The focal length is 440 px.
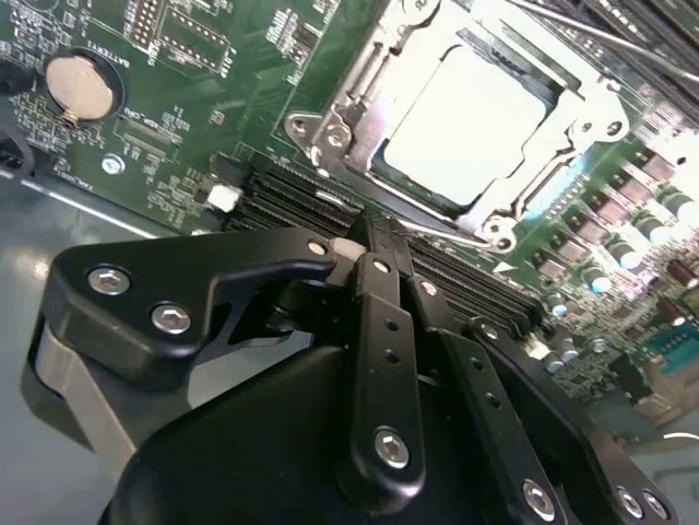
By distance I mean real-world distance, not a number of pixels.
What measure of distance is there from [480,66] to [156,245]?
0.347 ft

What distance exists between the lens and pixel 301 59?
0.137m

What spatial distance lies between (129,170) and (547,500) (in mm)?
160

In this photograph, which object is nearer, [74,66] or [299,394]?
[299,394]

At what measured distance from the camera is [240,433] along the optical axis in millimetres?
62

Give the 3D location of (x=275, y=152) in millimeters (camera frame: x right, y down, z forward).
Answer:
(-26, -38, 154)

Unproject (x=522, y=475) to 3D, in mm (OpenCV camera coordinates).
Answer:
(28, 34, 68)

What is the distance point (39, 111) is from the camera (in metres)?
0.145

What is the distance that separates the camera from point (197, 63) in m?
0.137

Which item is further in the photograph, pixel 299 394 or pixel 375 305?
pixel 375 305

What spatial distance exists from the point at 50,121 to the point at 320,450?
0.149m

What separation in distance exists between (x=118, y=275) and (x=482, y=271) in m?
0.148

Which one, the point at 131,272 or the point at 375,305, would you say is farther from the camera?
the point at 375,305

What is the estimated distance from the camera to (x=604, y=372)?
224 mm

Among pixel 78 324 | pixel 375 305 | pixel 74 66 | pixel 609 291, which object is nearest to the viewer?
pixel 78 324

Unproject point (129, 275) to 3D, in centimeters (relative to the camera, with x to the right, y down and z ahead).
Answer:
(-3.7, 0.2, 7.4)

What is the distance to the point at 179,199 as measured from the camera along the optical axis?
0.165 m

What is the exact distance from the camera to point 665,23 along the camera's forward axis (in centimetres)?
13.0

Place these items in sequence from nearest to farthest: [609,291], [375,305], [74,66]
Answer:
1. [375,305]
2. [74,66]
3. [609,291]

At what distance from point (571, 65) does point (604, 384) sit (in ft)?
0.554

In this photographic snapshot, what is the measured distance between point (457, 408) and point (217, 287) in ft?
0.169

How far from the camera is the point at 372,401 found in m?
0.069

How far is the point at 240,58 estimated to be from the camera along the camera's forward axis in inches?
5.37
